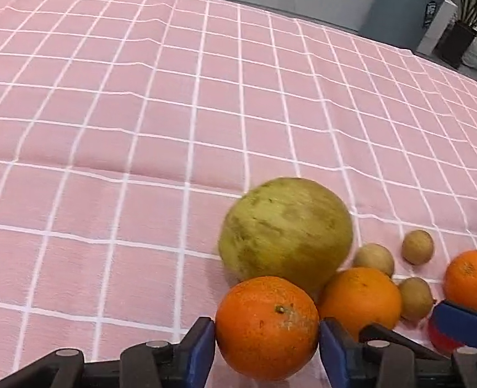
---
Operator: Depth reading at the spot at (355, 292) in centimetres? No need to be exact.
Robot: about 19 centimeters
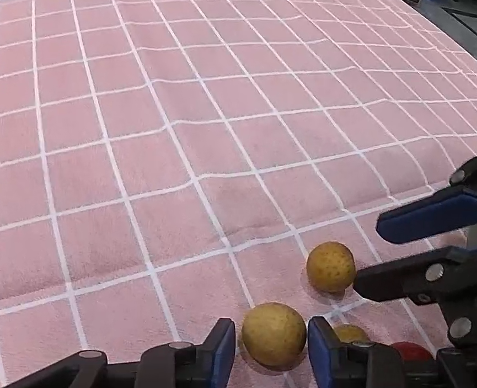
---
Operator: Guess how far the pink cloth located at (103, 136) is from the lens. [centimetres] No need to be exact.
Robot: about 23 centimeters
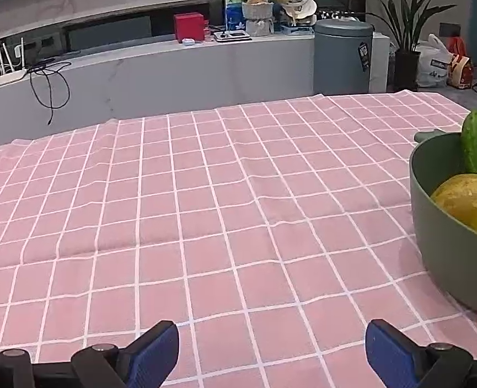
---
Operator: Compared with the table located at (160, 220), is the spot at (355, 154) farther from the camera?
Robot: yes
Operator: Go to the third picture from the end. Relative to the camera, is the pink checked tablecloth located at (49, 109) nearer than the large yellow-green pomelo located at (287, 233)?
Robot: no
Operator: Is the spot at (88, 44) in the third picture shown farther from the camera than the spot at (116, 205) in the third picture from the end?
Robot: yes
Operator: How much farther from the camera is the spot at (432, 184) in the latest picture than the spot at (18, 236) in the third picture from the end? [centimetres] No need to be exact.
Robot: 12 centimeters
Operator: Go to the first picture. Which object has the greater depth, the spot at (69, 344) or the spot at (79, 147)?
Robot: the spot at (79, 147)
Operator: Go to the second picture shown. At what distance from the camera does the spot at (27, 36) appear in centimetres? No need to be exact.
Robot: about 29 centimeters
